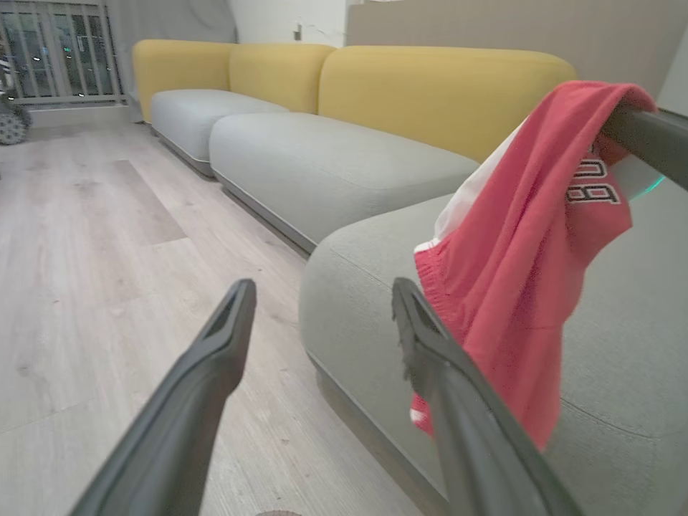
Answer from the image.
Can you tell if the spot at (583,420) is closer to the camera than the spot at (458,440)?
a) No b) Yes
Answer:
a) No
Can you tell me whether the spot at (298,368) or the spot at (95,105) is closer to the camera?
a) the spot at (95,105) b) the spot at (298,368)
Answer:
b) the spot at (298,368)
what is distance of the spot at (549,44) to the camera
a) 4.0 feet b) 1.8 feet c) 1.2 feet d) 2.6 feet
Answer:
a) 4.0 feet
Report the depth difference of the spot at (79,94) with respect to the spot at (358,77).
a) 17.6 feet b) 4.5 feet c) 8.9 feet
Answer:
b) 4.5 feet
